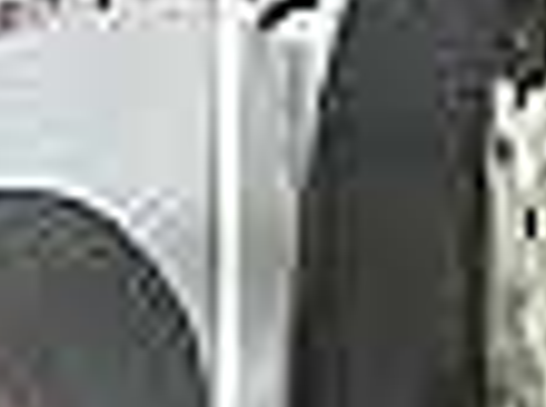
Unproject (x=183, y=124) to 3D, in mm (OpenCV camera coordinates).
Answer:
(-16, -15, 160)

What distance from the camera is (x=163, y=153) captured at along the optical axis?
161 millimetres

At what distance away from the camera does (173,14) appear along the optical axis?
0.17m

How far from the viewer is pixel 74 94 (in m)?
0.18

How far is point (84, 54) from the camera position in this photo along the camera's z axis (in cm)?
17.6

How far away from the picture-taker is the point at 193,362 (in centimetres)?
15.3

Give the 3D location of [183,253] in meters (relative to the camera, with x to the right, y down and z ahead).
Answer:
(-0.016, 0.009, 0.156)

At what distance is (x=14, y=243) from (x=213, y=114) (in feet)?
0.17

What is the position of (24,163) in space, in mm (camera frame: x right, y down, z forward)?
(-51, -8, 180)

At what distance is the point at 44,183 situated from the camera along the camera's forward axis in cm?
17.7

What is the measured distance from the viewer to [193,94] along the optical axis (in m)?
0.16

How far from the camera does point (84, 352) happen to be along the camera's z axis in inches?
6.50

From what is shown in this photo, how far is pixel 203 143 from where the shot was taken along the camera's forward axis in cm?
15.7
